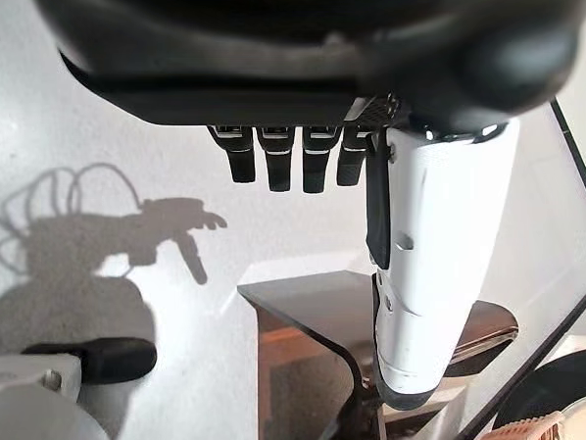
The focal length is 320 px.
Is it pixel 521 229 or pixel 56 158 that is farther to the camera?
pixel 521 229

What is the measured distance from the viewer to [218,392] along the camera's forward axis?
552 millimetres

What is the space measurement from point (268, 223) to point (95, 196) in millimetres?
300

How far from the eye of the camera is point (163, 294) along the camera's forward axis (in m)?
0.541

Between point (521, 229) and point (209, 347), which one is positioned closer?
point (209, 347)

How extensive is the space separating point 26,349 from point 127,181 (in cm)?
27.7

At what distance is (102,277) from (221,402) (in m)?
0.284

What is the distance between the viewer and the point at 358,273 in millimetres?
667

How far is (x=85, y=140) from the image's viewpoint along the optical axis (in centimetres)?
53.1

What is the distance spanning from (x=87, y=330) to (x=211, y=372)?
0.665 ft

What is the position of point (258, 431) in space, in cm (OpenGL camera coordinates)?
(-6.0, -36.8, -56.7)

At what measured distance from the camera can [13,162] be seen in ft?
1.592

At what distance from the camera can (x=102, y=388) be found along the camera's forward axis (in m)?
0.489

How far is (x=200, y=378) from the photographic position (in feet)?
1.783

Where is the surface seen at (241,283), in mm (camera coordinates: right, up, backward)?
(-96, -118, -599)

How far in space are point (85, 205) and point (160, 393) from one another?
1.054 ft

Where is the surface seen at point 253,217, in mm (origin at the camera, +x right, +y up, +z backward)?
(-78, 6, -632)

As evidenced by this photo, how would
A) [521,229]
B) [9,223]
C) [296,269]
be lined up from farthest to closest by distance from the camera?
[521,229], [296,269], [9,223]

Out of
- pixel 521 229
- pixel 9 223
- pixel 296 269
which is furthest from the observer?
pixel 521 229

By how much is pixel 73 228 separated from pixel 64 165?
0.104 meters

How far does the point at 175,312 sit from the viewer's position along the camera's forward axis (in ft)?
1.788

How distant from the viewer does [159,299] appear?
0.538 meters
